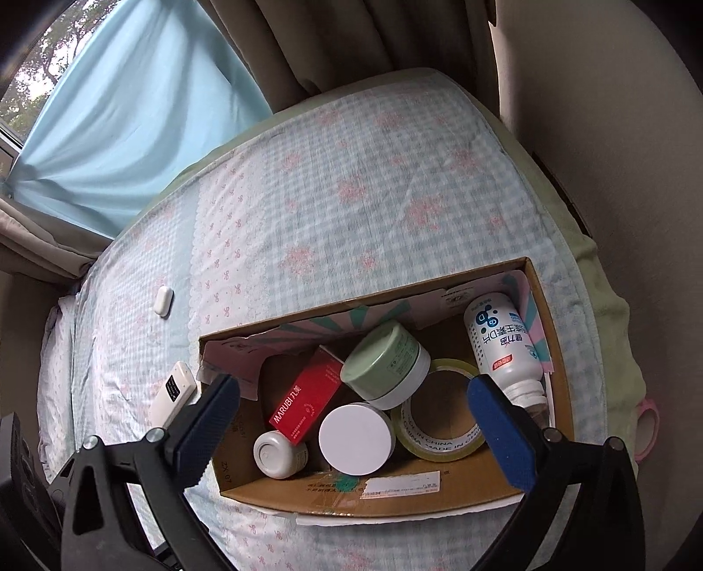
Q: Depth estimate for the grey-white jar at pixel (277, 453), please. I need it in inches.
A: approximately 9.4 in
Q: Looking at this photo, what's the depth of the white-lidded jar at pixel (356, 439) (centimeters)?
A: approximately 21.4 cm
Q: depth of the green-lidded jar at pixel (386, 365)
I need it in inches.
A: approximately 7.6 in
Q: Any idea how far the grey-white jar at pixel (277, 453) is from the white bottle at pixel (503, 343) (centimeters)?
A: approximately 23.5 cm
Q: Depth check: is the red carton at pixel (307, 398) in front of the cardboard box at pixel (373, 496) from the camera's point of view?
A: no
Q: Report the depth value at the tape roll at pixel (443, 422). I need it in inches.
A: approximately 9.4 in
